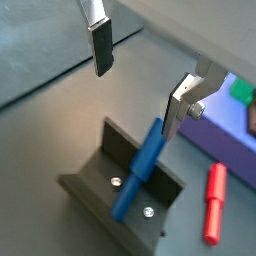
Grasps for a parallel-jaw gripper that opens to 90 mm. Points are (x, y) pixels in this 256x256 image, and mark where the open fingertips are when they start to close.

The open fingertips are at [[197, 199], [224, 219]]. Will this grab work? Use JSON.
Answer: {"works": true}

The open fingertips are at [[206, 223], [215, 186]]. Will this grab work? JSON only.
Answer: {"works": false, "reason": "too_narrow"}

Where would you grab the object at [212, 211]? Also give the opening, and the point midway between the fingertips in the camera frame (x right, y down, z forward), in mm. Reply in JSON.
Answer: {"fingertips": [[198, 191], [224, 211]], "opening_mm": 41, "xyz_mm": [129, 83, 232]}

